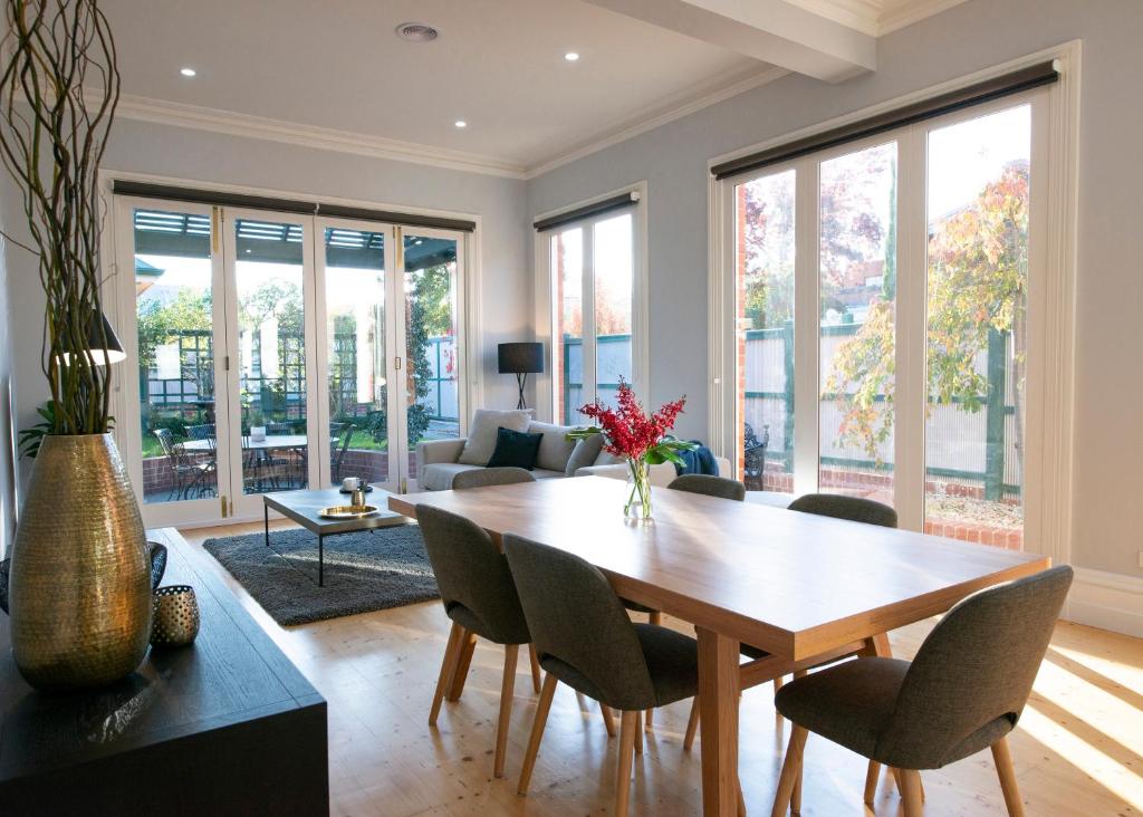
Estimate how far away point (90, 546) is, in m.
1.17
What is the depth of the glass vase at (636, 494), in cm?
262.1
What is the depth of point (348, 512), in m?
4.48
